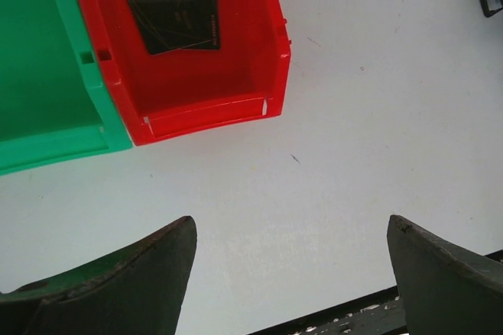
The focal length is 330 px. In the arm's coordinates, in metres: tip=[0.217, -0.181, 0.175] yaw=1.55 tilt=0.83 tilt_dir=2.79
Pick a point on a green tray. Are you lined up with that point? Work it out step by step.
Green tray: at (43, 116)
Going straight down, the gripper lands at: (232, 184)
Error right in the picture ≈ -0.144 m
Error up in the picture ≈ 0.060 m
Picture right, in the arm's axes = (cos(yaw), sin(yaw)) = (cos(1.55), sin(1.55)) = (0.021, 1.000)
Picture up, in the arm's axes = (-sin(yaw), cos(yaw)) = (-1.000, 0.021)
Move = error right × picture right + error up × picture up = -0.144 × (0.021, 1.000) + 0.060 × (-1.000, 0.021) = (-0.063, -0.143) m
Target = tip + move = (0.217, -0.181) + (-0.063, -0.143) = (0.154, -0.324) m
Length of the move = √((-0.063)² + (-0.143)²) = 0.156 m
Lined up (within 0.02 m)? 0.156 ≥ 0.02, so no
